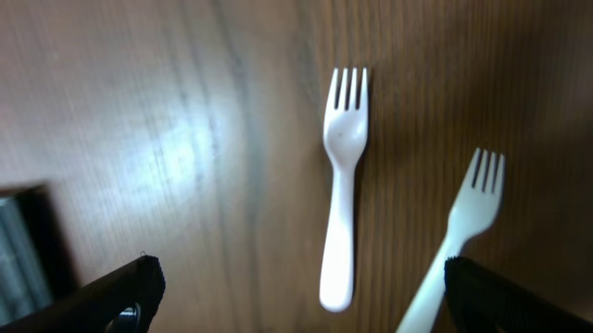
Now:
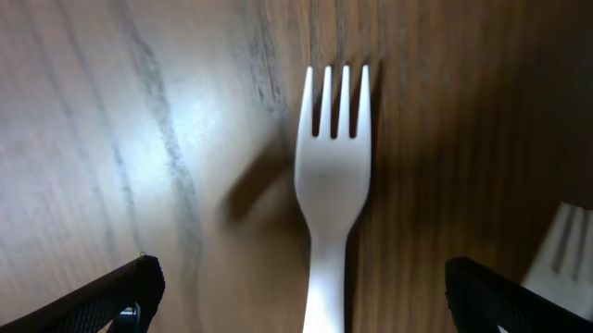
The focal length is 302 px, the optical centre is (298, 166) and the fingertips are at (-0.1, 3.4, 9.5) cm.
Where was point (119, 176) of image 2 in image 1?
[211, 137]
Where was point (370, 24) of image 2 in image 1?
[365, 47]
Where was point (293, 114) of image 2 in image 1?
[322, 98]
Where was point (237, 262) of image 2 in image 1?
[284, 195]
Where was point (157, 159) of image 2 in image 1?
[237, 127]
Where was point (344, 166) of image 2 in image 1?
[352, 126]
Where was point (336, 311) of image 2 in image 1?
[348, 211]
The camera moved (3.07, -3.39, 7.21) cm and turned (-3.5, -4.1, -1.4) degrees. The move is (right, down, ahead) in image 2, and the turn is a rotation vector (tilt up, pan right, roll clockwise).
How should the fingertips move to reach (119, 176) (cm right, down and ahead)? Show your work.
In image 1: (211, 137)
Lens distortion: small
Without the rotation = (211, 137) rotated by (3.5, 4.1, 1.4) degrees = (234, 117)
Shift in x = 234 − 119 = 115 px
Pixels from centre = 234 − 298 = -64 px
Depth = (focal length × move right − pixels from centre × move ahead) ÷ shift = (302 × 3.07 − (-64) × 7.21) ÷ 115 = (927.14 − (-461.44)) ÷ 115 = 1388.58 ÷ 115 = 12.1 cm
Right of the camera = (x − centre x) × depth ÷ focal length = (119 − 298) × 12.1 ÷ 302 = -7.2 cm
Down from the camera = (y − centre y) × depth ÷ focal length = (176 − 166) × 12.1 ÷ 302 = 0.4 cm
Offset = (right, down, depth) − fingertips = (-7.2, 0.4, 12.1) − (-0.1, 3.4, 9.5) = (-7.1, -3.0, 2.6) cm
If I closed now, would that point be between the fingertips? no
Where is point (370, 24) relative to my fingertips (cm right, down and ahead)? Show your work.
In image 1: (365, 47)
Lens distortion: small
Without the rotation = (365, 47) rotated by (3.5, 4.1, 1.4) degrees = (394, 25)
Shift in x = 394 − 370 = 24 px
Pixels from centre = 394 − 298 = 96 px
Depth = (focal length × move right − pixels from centre × move ahead) ÷ shift = (302 × 3.07 − 96 × 7.21) ÷ 24 = (927.14 − 692.16) ÷ 24 = 234.98 ÷ 24 = 9.8 cm
Right of the camera = (x − centre x) × depth ÷ focal length = (370 − 298) × 9.8 ÷ 302 = 2.3 cm
Down from the camera = (y − centre y) × depth ÷ focal length = (24 − 166) × 9.8 ÷ 302 = -4.6 cm
Offset = (right, down, depth) − fingertips = (2.3, -4.6, 9.8) − (-0.1, 3.4, 9.5) = (2.4, -8.0, 0.3) cm
If I closed now, would that point be between the fingertips? no
